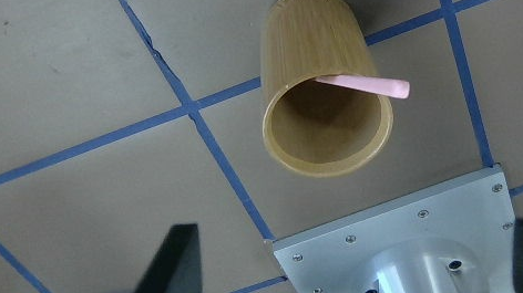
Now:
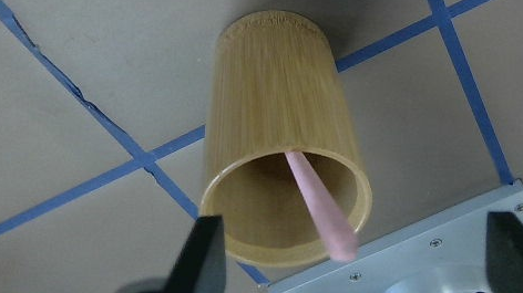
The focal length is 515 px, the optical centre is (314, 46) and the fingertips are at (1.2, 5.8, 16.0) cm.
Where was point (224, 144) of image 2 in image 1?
[286, 69]
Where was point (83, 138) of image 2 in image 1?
[144, 82]
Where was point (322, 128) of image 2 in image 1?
[362, 64]
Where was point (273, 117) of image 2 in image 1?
[325, 52]
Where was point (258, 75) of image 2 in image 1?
[310, 27]
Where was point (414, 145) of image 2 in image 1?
[414, 121]
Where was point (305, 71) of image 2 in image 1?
[345, 29]
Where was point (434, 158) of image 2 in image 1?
[429, 135]
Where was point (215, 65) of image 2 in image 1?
[268, 26]
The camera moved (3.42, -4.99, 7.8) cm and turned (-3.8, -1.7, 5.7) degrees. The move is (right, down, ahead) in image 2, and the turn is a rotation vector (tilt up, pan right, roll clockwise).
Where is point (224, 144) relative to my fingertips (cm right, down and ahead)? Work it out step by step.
Match in image 1: (286, 69)
Lens distortion: small
With the camera's turn undone = (286, 69) rotated by (3.8, 1.7, -5.7) degrees = (302, 37)
Parallax in y = 37 - 144 = -107 px
Pixels from centre = 37 - 46 = -9 px
Depth = (focal length * move down - pixels from centre * move ahead) / parallax = (515 * (-4.99) - (-9) * 7.8) / (-107) = (-2569.85 - (-70.2)) / (-107) = -2499.65 / (-107) = 23.4 cm
Right of the camera = (x - centre x) * depth / focal length = (224 - 314) * 23.4 / 515 = -4.1 cm
Down from the camera = (y - centre y) * depth / focal length = (144 - 46) * 23.4 / 515 = 4.5 cm
From the fingertips = (right, down, depth) - fingertips = (-4.1, 4.5, 23.4) - (1.2, 5.8, 16.0) = (-5.3, -1.3, 7.4) cm
Would the fingertips close on that exact spot? no
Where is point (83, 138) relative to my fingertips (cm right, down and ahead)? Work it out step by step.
Match in image 1: (144, 82)
Lens distortion: small
With the camera's turn undone = (144, 82) rotated by (3.8, 1.7, -5.7) degrees = (164, 63)
Parallax in x = 164 - 83 = 81 px
Pixels from centre = 164 - 314 = -150 px
Depth = (focal length * move right - pixels from centre * move ahead) / parallax = (515 * 3.42 - (-150) * 7.8) / 81 = (1761.3 - (-1170)) / 81 = 2931.3 / 81 = 36.2 cm
Right of the camera = (x - centre x) * depth / focal length = (83 - 314) * 36.2 / 515 = -16.2 cm
Down from the camera = (y - centre y) * depth / focal length = (138 - 46) * 36.2 / 515 = 6.5 cm
From the fingertips = (right, down, depth) - fingertips = (-16.2, 6.5, 36.2) - (1.2, 5.8, 16.0) = (-17.4, 0.7, 20.2) cm
Would the fingertips close on that exact spot? no
